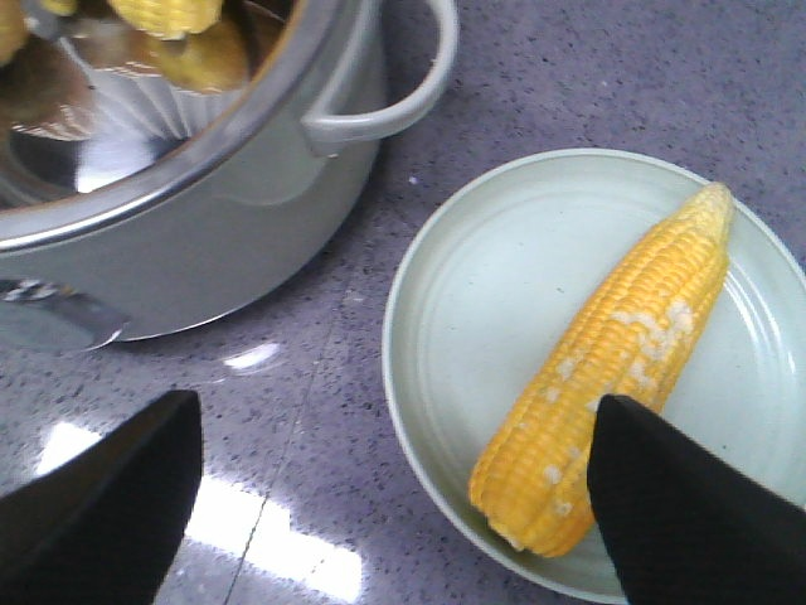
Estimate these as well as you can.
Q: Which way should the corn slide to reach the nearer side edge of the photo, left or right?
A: Right
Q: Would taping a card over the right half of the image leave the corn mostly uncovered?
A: No
